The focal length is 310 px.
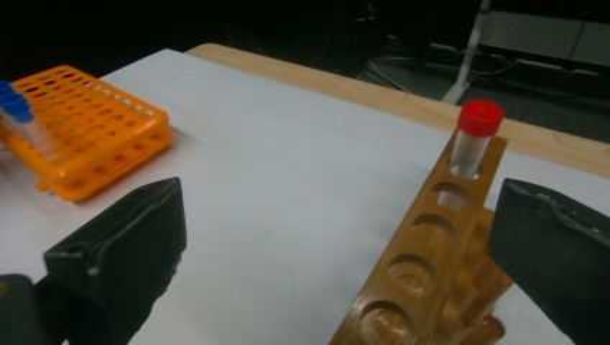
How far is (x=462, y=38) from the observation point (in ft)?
6.094

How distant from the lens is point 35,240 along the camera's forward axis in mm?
278

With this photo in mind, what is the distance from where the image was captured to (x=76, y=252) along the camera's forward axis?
0.054 meters

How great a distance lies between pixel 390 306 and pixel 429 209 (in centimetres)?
6.3

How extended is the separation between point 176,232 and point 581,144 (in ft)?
1.526

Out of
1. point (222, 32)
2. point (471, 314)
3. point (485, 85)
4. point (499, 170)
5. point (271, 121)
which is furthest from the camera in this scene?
point (485, 85)

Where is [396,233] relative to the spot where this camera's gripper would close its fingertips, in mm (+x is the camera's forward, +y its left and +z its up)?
(54, -40, -26)

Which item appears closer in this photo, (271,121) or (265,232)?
(265,232)

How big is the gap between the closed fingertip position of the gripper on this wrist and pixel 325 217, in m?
0.174

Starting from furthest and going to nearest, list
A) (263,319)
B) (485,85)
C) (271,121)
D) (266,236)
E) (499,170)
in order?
1. (485,85)
2. (271,121)
3. (499,170)
4. (266,236)
5. (263,319)

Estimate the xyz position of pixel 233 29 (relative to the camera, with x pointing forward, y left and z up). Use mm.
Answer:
(1539, 349, 706)

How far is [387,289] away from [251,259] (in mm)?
140

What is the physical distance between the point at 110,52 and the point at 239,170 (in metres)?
0.987

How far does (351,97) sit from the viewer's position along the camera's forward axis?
0.471 metres

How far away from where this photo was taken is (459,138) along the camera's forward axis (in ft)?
0.589

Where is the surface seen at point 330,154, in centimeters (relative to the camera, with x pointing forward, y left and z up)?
(34.7, -2.8, 2.0)

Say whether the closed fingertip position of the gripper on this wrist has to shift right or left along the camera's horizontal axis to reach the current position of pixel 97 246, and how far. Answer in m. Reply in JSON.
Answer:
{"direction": "left", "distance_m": 0.046}

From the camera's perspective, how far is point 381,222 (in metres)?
0.276

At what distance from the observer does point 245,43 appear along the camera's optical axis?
5.167 ft

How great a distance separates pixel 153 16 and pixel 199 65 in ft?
2.780

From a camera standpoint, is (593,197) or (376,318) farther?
(593,197)

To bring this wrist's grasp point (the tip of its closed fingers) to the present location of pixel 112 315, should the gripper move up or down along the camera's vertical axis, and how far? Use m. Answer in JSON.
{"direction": "down", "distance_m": 0.020}

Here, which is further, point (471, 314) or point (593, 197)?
point (593, 197)

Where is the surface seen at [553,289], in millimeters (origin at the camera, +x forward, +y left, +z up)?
(67, -54, -25)

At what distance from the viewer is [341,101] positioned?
1.392 feet

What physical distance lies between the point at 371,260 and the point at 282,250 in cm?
7.3

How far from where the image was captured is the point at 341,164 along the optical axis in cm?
33.3
